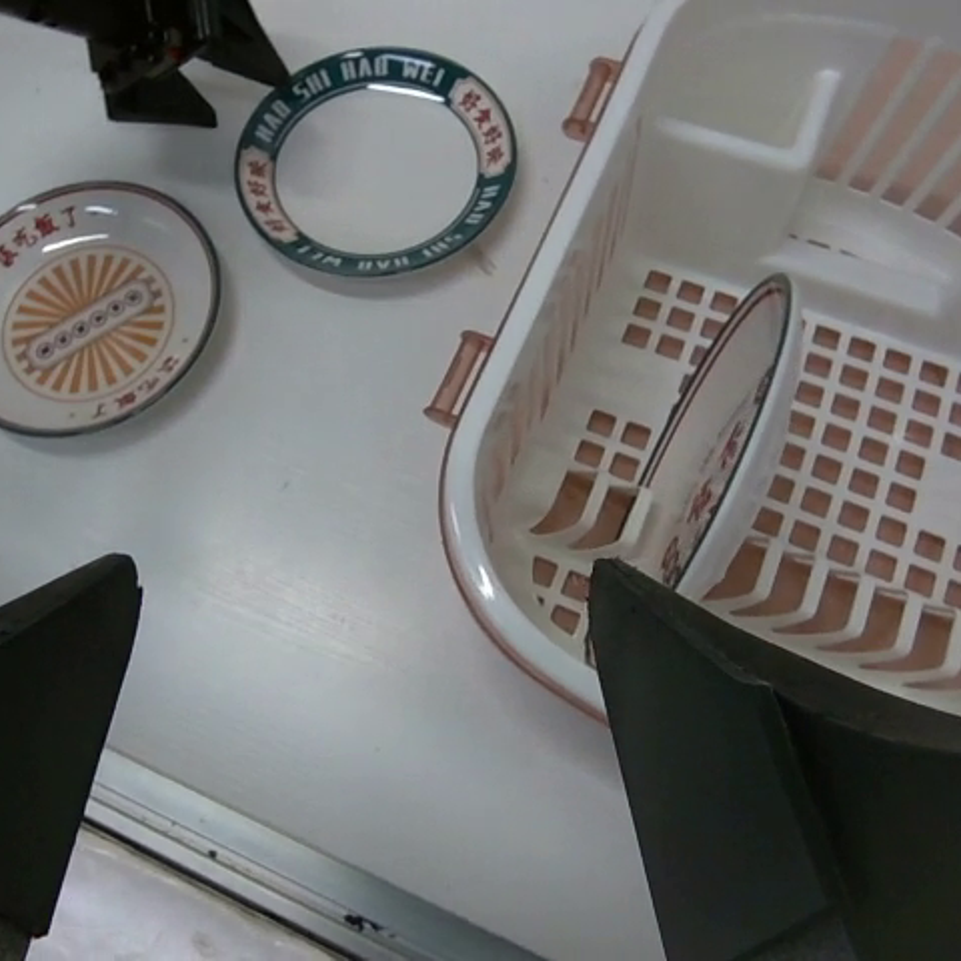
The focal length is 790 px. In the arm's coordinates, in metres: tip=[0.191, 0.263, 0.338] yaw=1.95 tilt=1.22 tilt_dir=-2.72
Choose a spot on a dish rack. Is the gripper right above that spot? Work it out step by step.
Dish rack: pixel (823, 141)
Spot straight below the gripper: (448, 700)
Gap right in the image ≈ 0.219 m
Gap up in the image ≈ 0.286 m
Image right, in the arm's axes = (cos(yaw), sin(yaw)) = (cos(1.95), sin(1.95)) = (-0.370, 0.929)
Image up, in the arm's axes = (-sin(yaw), cos(yaw)) = (-0.929, -0.370)
Move = gap right * image right + gap up * image up = 0.219 * (-0.370, 0.929) + 0.286 * (-0.929, -0.370) = (-0.347, 0.098) m
Goal = tip + move = (0.191, 0.263) + (-0.347, 0.098) = (-0.156, 0.361) m
Distance to move = sqrt((-0.347)^2 + 0.098^2) = 0.361 m
Lined up (within 0.02 m)? 0.361 >= 0.02, so no
